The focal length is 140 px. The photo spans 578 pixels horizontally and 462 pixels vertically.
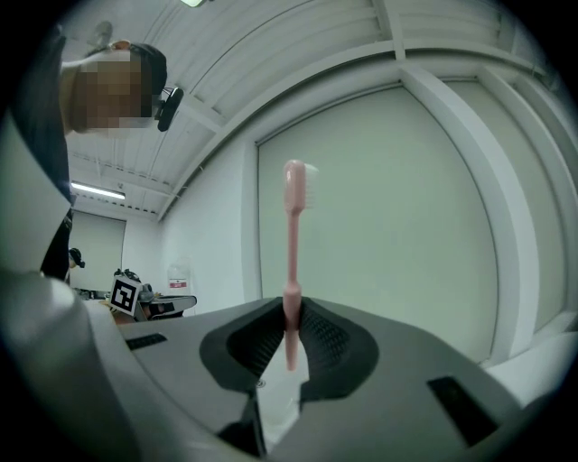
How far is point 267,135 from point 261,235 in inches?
41.08

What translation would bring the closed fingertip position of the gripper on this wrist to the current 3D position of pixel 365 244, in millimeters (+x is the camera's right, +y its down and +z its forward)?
(403, 25, 565)

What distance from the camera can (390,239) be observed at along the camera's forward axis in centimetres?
60.8

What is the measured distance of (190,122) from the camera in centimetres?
112.4

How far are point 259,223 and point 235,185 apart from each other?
411mm

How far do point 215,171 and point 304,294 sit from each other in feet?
5.28

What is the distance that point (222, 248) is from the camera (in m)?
1.07

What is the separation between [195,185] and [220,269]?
4.979 ft

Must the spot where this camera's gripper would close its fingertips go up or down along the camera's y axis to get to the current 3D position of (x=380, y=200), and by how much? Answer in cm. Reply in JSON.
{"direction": "up", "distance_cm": 21.7}

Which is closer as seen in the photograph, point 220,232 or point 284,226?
point 284,226

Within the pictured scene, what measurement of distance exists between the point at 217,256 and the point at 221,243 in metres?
0.14

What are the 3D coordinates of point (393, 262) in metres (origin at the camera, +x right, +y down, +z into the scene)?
(0.514, 0.160, 0.583)

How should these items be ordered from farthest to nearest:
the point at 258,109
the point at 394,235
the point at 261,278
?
the point at 258,109, the point at 261,278, the point at 394,235

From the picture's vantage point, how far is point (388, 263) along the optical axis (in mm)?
594

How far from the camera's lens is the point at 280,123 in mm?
1132

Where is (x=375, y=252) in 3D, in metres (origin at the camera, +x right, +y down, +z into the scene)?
(0.438, 0.114, 0.640)

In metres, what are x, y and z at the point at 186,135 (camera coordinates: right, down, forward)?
(-1.340, -1.216, 1.280)

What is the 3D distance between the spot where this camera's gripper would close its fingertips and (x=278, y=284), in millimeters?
873

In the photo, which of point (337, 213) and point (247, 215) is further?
point (247, 215)

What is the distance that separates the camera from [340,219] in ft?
2.52

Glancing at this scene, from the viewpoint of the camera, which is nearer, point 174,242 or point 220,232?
point 220,232

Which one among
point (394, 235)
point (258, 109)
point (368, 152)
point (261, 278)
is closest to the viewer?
point (394, 235)

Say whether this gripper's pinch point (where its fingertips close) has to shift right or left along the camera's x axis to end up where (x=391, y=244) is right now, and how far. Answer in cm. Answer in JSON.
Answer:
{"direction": "right", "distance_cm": 52.0}

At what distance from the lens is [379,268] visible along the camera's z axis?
61.2 cm

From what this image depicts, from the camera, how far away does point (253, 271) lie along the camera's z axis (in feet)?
3.21

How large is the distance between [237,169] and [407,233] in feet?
4.51

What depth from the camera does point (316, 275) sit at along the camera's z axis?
2.570 ft
